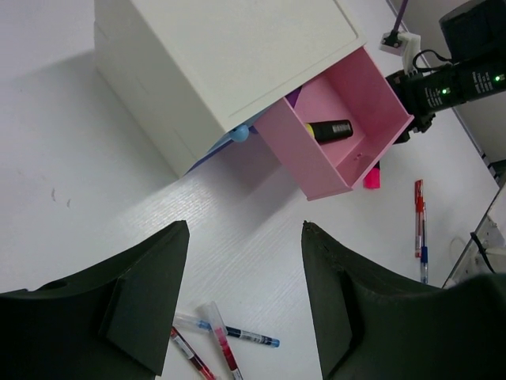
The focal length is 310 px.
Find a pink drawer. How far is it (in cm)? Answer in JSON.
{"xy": [352, 91], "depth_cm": 40.8}
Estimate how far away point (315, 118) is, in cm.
39.5
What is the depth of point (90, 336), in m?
0.065
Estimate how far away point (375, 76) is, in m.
0.375
